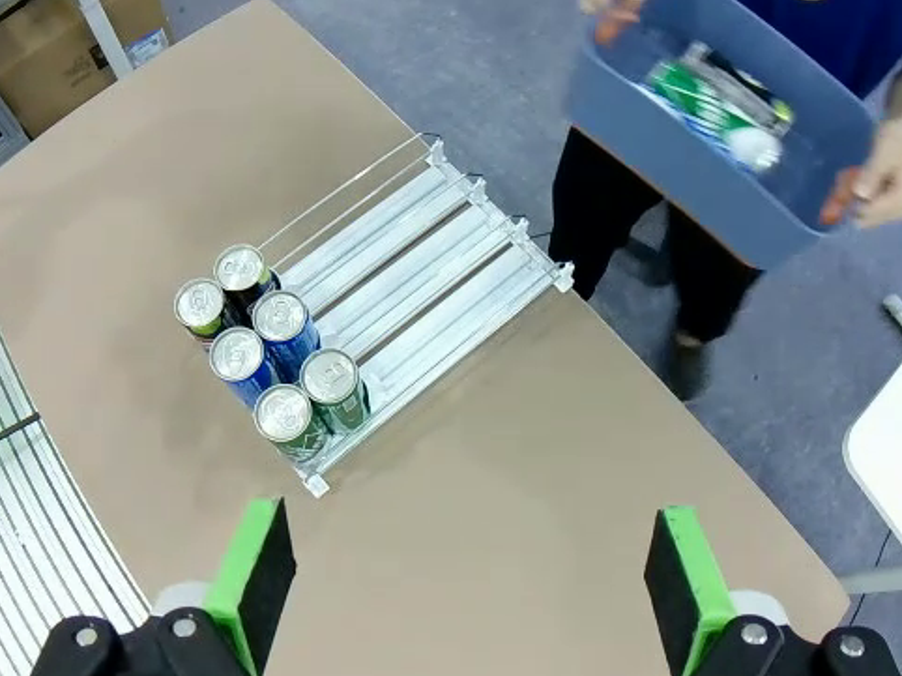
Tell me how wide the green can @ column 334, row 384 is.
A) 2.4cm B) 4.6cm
B)
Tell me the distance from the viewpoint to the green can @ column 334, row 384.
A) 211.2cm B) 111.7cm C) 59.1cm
C)
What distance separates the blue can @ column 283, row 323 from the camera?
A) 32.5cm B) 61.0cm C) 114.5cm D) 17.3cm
B)
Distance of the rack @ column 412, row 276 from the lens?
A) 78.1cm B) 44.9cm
A)
